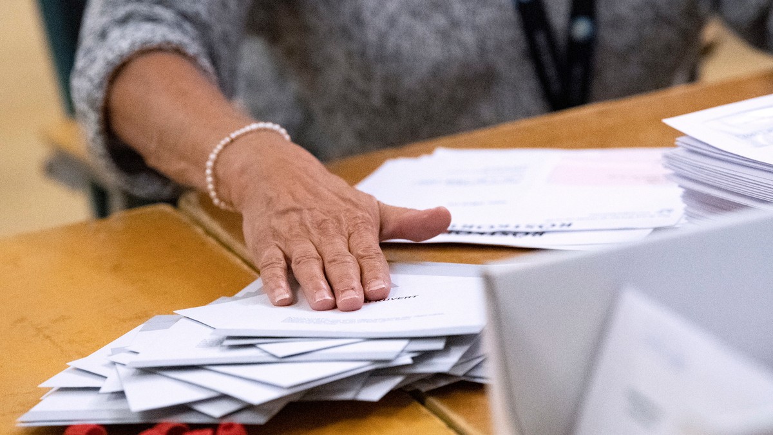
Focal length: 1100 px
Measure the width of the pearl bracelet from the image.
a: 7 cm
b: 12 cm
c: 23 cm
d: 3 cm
a

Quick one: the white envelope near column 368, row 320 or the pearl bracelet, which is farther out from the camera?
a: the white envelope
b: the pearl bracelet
b

